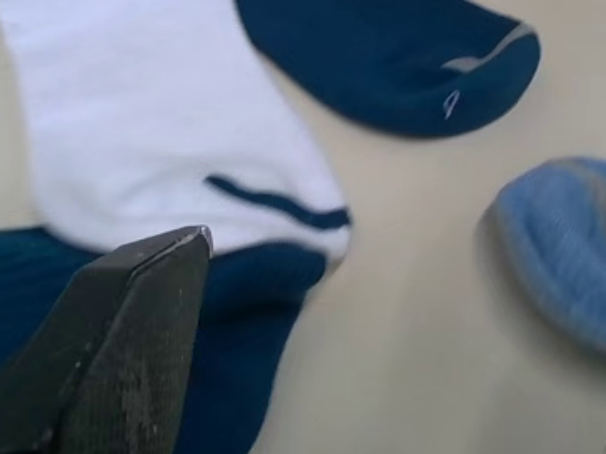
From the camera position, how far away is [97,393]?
2.59 inches

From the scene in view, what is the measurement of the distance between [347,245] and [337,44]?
0.293 ft

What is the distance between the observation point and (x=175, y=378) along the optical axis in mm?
90

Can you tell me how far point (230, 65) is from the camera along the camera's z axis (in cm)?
23.1

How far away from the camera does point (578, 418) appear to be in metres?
0.147

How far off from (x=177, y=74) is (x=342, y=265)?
3.71 inches

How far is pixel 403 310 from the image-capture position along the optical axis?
16.9 cm

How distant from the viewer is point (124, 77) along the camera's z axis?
22.5 cm

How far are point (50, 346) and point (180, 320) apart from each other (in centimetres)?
2.4

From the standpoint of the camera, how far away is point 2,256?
6.70 inches

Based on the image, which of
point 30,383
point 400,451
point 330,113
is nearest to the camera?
point 30,383

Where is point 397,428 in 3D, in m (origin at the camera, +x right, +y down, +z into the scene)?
(0.021, 0.045, 0.149)

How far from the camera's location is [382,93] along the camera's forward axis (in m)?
0.214

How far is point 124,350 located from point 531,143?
0.172 metres

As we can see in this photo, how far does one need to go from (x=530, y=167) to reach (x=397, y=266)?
6.0 centimetres

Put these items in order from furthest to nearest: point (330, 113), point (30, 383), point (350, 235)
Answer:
point (330, 113)
point (350, 235)
point (30, 383)

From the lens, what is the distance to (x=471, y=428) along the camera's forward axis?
0.485ft

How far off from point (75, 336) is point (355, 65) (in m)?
0.176

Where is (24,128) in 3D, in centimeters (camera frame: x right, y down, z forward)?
(-8.6, -3.1, 21.3)

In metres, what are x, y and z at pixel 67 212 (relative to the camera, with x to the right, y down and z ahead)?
(-0.060, -0.004, 0.177)

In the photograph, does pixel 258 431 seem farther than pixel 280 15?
No

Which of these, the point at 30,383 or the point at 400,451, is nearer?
the point at 30,383

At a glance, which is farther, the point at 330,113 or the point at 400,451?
the point at 330,113
